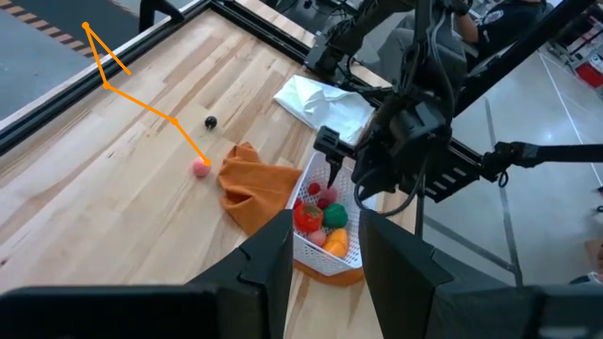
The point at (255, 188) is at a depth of 57.6 centimeters.
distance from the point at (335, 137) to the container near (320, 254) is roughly 18.8 centimeters
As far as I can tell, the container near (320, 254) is 48.8 centimeters from the camera.
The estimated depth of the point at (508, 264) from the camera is 224.4 centimeters.
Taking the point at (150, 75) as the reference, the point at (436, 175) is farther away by 38.2 centimeters.
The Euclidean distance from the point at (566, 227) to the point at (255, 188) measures 354.6 centimeters.
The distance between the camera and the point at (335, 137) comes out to 48.7 centimeters.
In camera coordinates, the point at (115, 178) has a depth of 49.5 centimeters.
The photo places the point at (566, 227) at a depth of 290.6 centimeters.
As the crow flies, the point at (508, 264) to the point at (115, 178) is 261.9 centimeters.
